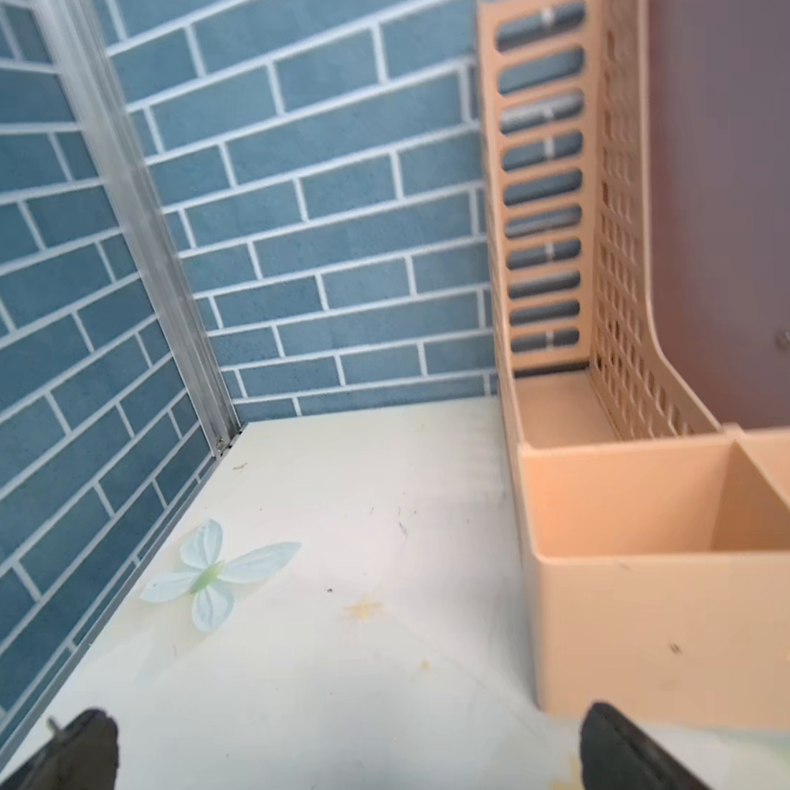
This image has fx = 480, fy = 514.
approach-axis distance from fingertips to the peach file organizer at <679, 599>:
5.4 cm.
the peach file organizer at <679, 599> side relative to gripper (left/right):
Right.
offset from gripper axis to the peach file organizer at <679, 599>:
Right 10.7 cm, then down 3.3 cm.
